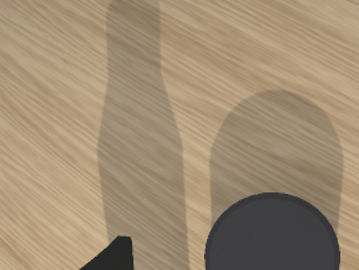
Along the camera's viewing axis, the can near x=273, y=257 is 25.5 centimeters out.
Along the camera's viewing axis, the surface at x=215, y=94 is 31.3 centimeters out.
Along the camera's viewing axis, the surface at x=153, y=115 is 32.3 centimeters out.
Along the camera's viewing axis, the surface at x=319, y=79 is 29.6 centimeters out.
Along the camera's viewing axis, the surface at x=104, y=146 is 32.9 centimeters out.
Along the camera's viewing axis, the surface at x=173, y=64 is 32.4 centimeters out.
